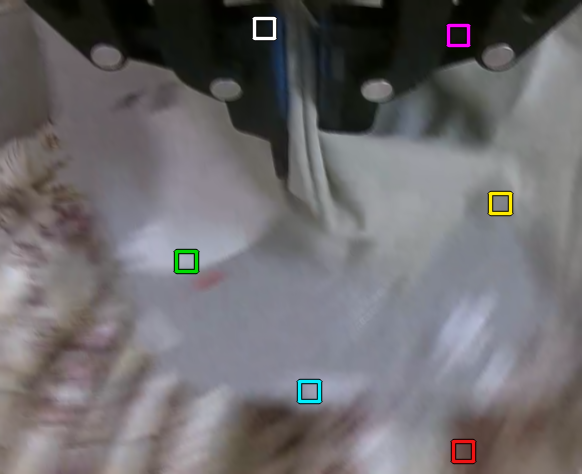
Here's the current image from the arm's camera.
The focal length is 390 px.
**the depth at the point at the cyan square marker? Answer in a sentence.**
The point at the cyan square marker sits about 12.5 inches away.

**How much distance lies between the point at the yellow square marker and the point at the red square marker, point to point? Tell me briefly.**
Around 13.5 inches, point to point.

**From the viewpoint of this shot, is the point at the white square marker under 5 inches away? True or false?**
True

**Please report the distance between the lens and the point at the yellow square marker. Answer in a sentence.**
That's 7.4 inches.

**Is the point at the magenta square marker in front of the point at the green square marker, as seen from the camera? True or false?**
True

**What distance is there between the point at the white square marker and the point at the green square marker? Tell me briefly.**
Approximately 8.1 inches.

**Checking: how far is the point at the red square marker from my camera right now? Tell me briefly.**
14.8 inches from the camera.

